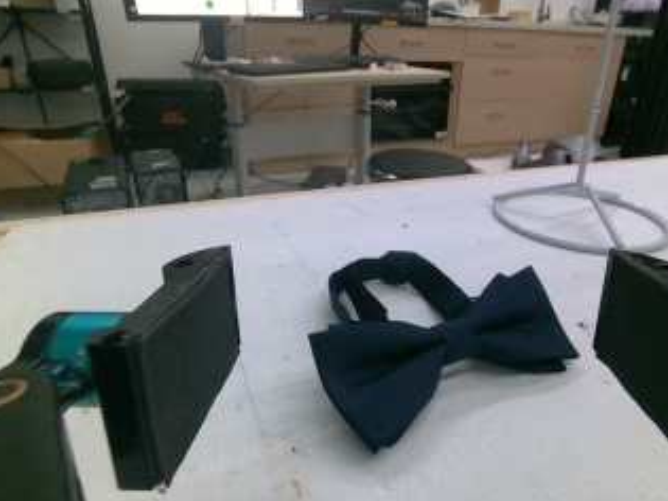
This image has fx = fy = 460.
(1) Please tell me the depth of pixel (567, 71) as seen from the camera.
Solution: 2.962 m
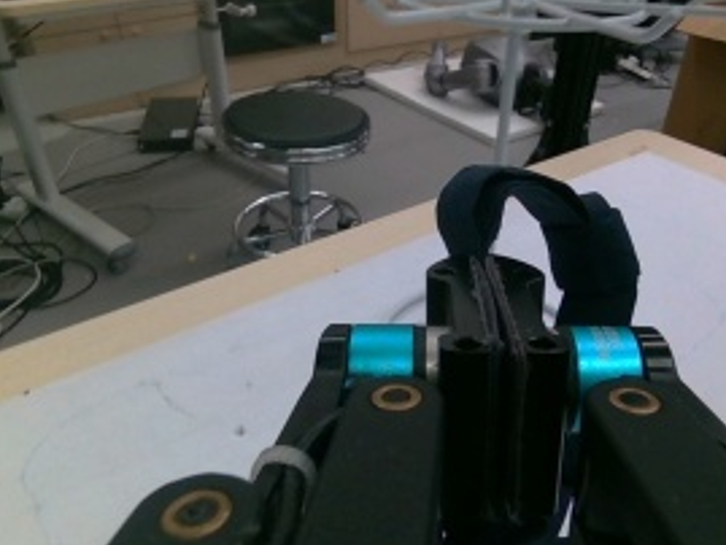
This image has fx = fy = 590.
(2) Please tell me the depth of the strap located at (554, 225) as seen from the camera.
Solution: 0.130 m
